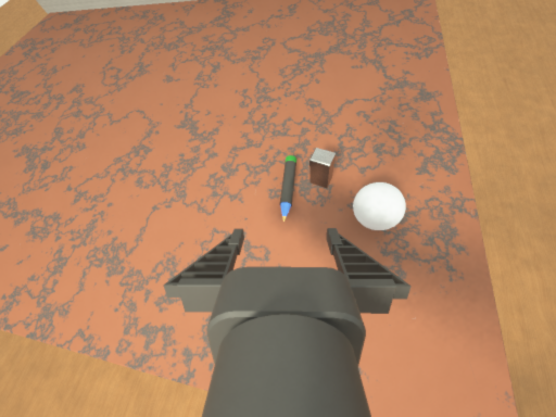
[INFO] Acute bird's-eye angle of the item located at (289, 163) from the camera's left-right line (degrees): 83 degrees
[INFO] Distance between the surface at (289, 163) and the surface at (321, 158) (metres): 0.062m
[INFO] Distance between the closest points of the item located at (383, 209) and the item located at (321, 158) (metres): 0.043m
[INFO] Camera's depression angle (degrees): 63 degrees
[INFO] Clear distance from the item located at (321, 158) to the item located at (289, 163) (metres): 0.022m
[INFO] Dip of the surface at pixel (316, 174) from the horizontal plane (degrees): 90 degrees
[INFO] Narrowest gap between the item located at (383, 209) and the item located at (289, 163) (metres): 0.079m
